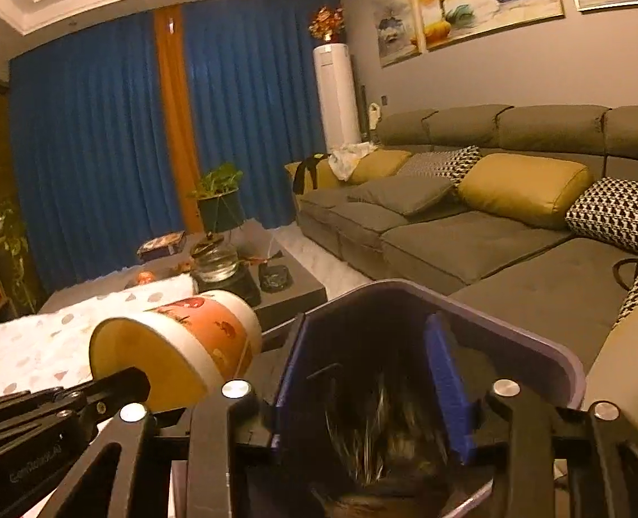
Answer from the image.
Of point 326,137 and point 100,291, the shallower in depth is point 100,291.
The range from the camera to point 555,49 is 4 feet.
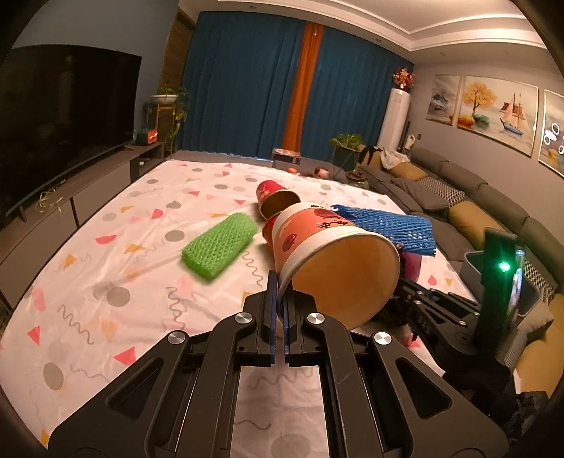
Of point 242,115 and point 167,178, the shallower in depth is point 167,178.
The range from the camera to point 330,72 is 9 feet.
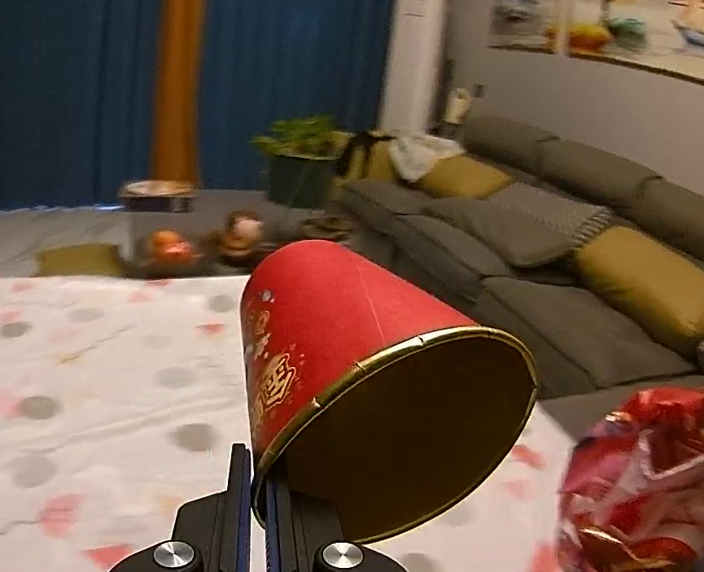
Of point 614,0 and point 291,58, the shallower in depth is point 614,0.
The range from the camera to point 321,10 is 10 feet.
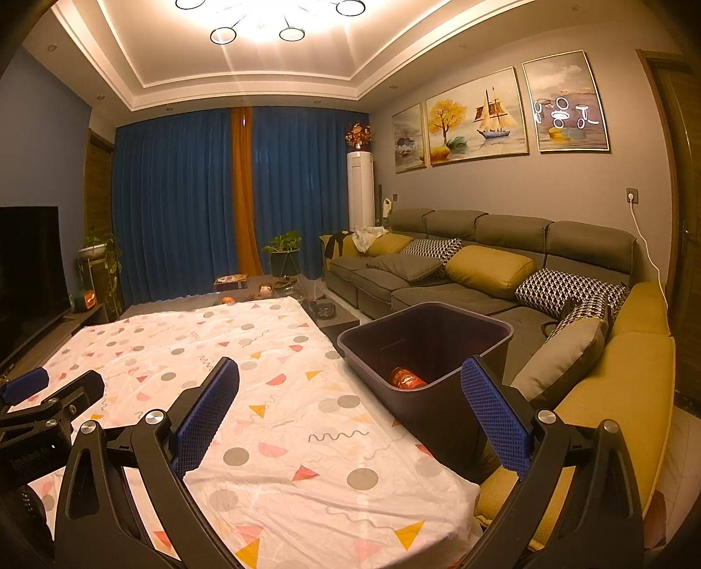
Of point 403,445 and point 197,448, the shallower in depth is point 197,448.
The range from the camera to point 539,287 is 4 feet.
